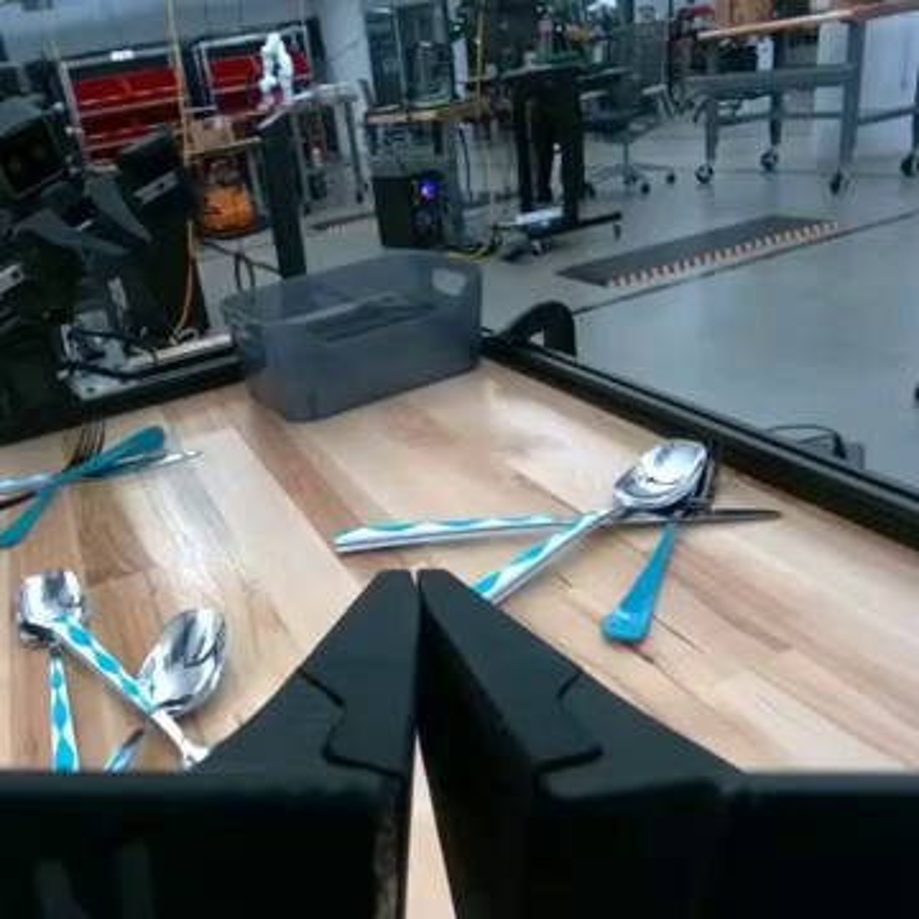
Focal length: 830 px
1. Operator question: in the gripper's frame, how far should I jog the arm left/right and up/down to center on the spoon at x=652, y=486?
right 6.1 inches / down 4.4 inches
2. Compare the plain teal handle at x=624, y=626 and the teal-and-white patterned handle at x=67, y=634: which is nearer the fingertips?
the plain teal handle
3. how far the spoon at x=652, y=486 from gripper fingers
approximately 14.4 inches
